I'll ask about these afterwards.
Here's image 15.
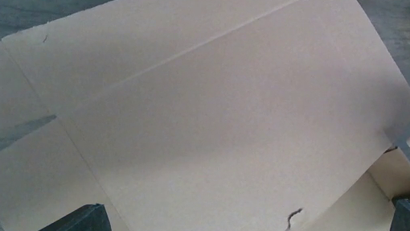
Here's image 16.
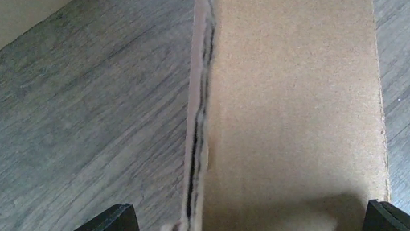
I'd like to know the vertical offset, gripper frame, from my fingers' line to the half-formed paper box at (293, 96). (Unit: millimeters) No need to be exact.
Up: 33 millimetres
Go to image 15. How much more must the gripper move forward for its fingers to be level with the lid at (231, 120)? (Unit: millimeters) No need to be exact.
151 millimetres
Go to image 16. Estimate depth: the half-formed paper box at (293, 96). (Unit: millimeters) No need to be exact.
99 millimetres
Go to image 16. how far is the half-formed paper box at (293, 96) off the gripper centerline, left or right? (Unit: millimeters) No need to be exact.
Right: 13 millimetres
